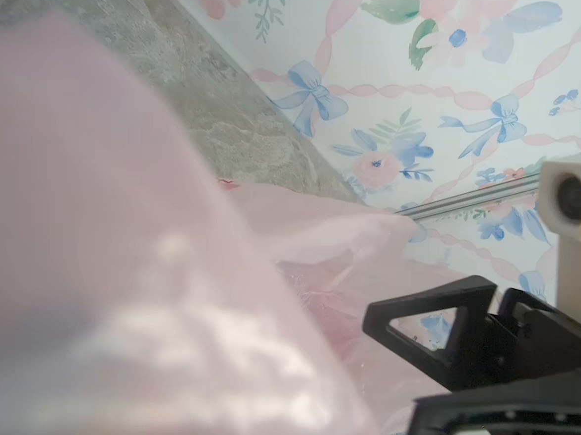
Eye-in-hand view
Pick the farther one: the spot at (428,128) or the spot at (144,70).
the spot at (428,128)
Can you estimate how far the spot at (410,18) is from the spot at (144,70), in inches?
15.3 inches
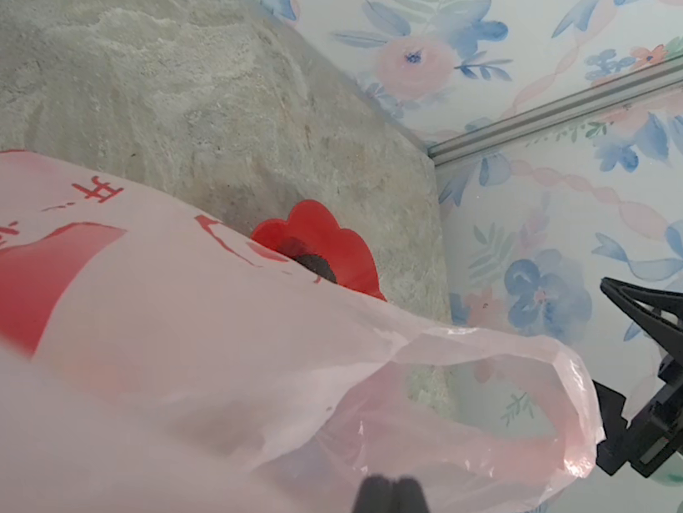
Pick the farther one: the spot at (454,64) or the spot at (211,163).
the spot at (454,64)
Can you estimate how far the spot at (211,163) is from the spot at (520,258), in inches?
22.8 inches
